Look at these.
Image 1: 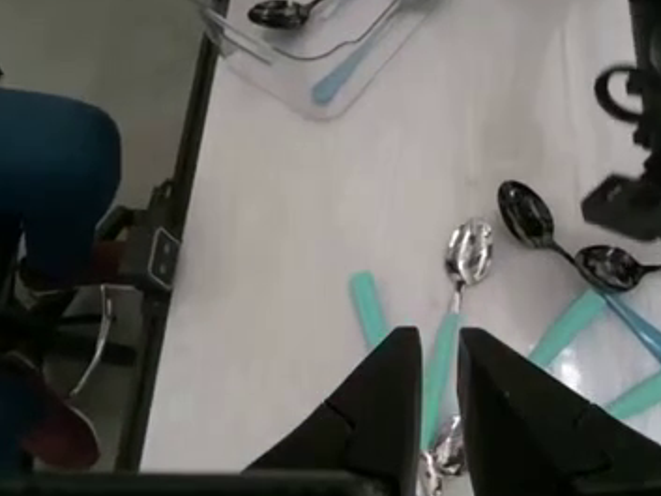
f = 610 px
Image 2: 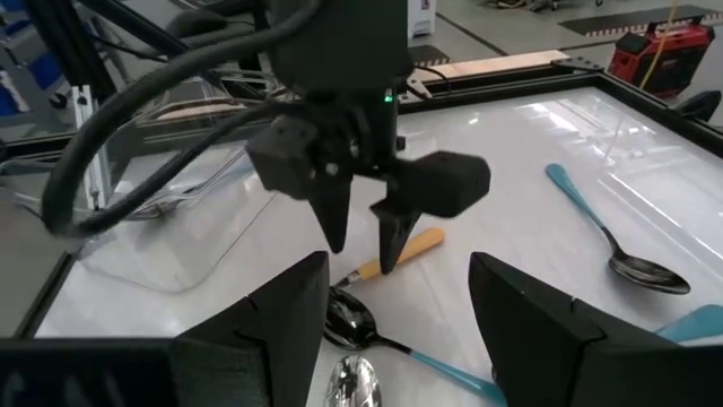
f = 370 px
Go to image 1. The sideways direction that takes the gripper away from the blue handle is left.
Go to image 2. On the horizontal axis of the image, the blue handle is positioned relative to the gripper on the right.
